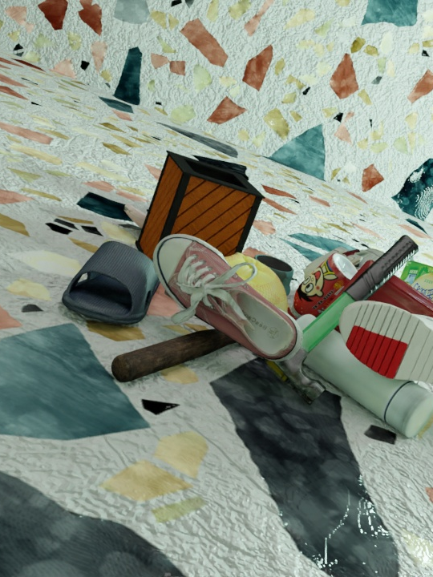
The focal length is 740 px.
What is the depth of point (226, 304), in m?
0.871
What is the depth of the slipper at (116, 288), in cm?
100.8
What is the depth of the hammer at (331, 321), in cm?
102.2
